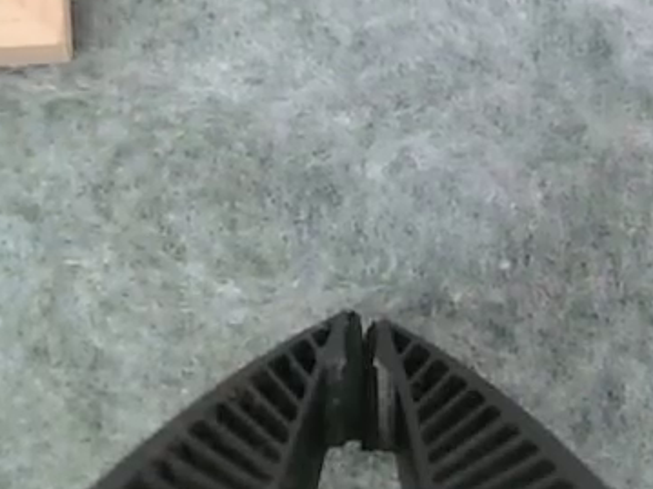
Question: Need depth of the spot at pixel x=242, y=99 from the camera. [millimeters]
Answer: Around 159 millimeters

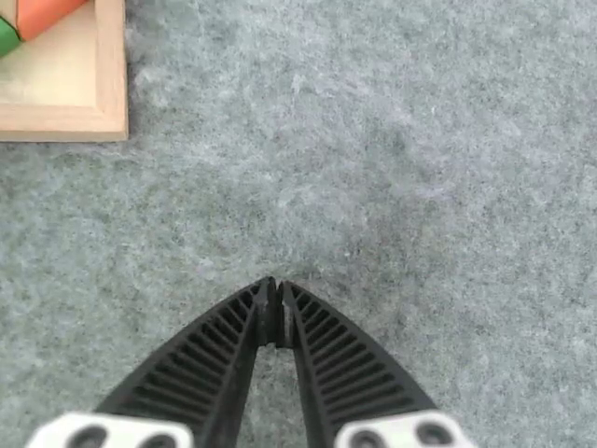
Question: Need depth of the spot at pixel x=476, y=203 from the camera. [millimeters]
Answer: Around 187 millimeters

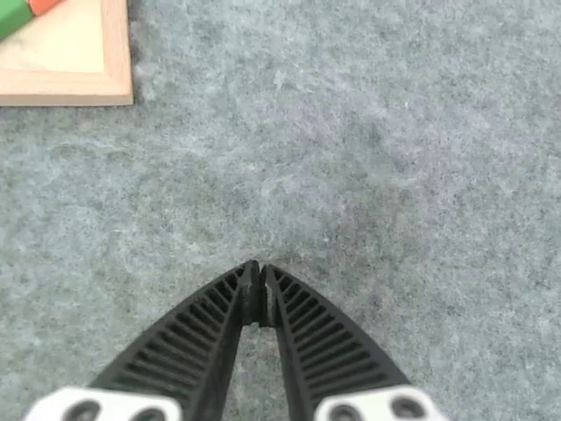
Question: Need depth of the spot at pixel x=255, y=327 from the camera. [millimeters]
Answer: Around 145 millimeters

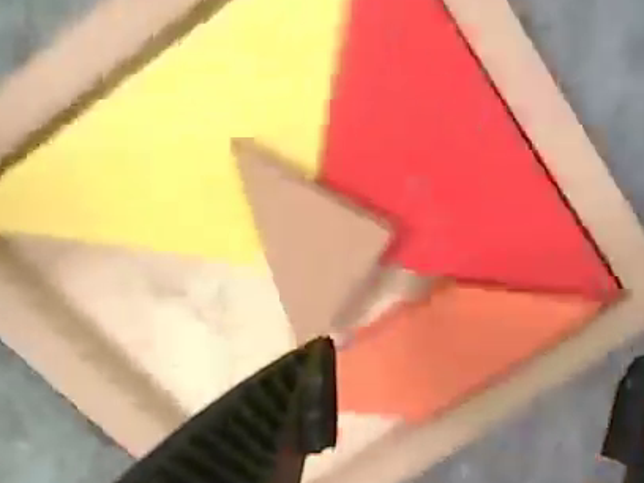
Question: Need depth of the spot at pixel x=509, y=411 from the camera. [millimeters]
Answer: Around 167 millimeters

